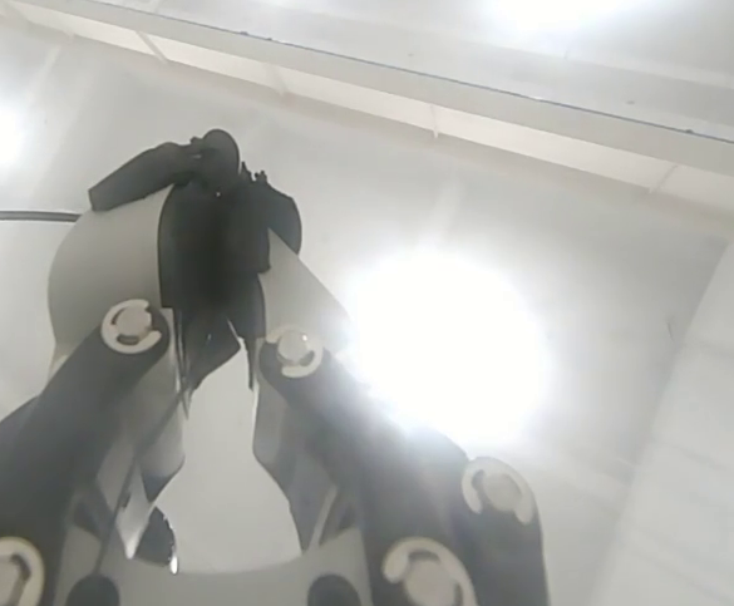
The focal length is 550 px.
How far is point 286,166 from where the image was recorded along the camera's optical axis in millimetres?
3335

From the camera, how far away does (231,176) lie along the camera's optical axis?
0.131 meters

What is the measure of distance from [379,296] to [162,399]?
2872 mm

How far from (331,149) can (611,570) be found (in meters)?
2.243

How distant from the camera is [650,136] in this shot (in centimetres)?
196.0

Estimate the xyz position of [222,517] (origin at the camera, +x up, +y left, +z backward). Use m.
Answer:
(-1.043, 0.750, -2.904)

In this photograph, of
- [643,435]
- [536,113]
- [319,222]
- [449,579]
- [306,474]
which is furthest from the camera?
[319,222]

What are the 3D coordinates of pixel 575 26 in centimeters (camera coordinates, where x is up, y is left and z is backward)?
(132.5, -94.8, -279.1)

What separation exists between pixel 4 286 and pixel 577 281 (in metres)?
3.443

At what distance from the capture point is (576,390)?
9.034 feet

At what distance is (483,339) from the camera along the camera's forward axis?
2645 millimetres

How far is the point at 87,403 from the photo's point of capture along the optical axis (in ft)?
0.275

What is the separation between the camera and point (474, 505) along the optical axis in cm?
8.9

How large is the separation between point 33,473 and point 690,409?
103.29 inches

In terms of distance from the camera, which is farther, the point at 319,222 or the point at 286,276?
the point at 319,222

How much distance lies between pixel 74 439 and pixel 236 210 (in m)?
0.067

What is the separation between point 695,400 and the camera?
243.7 cm

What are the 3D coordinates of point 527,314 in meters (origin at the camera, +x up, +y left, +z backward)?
(-0.016, -0.683, -2.892)

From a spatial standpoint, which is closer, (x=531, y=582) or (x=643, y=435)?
(x=531, y=582)

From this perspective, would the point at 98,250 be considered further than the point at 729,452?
No

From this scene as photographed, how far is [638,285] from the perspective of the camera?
2.857 meters

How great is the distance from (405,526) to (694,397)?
8.571 feet

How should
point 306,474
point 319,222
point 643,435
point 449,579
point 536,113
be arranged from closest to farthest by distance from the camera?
point 449,579 < point 306,474 < point 536,113 < point 643,435 < point 319,222
